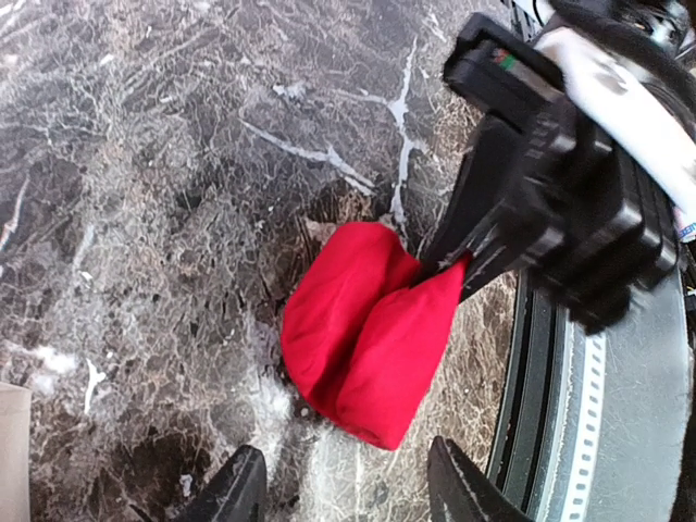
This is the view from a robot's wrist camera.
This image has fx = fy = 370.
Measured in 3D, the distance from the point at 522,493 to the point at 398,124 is 22.7cm.
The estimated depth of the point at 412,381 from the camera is 12.3cm.
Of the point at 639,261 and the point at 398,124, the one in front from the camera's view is the point at 639,261.
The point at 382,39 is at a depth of 23.1cm.
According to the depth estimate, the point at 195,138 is 14.4cm from the camera.
